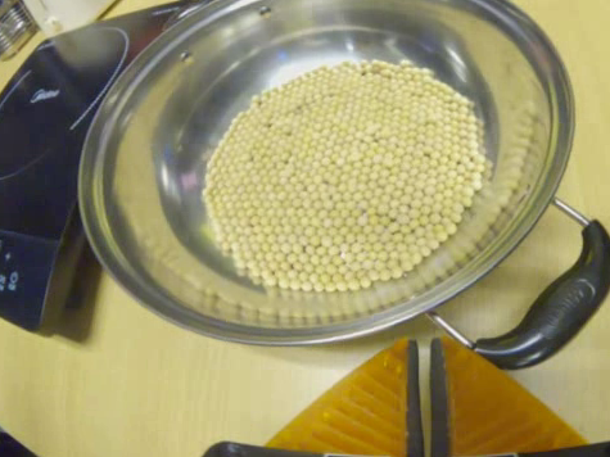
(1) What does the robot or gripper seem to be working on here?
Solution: It seems to be handling a metal pan of dried beans, perhaps to move it or prepare it for cooking.
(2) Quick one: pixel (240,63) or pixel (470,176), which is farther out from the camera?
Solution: Pixel (240,63).
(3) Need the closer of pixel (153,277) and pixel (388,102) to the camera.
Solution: Pixel (153,277).
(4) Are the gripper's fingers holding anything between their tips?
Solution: No, nothing is between them.
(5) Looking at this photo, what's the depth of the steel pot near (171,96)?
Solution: 26.1 cm.
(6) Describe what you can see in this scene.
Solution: A shiny metal pan with a black handle holds a layer of small, round, pale yellow beans. A black cooktop is to its left, and the surface underneath looks like light wood. Two orange gripper fingers with dark edges reach in from the bottom of the view.
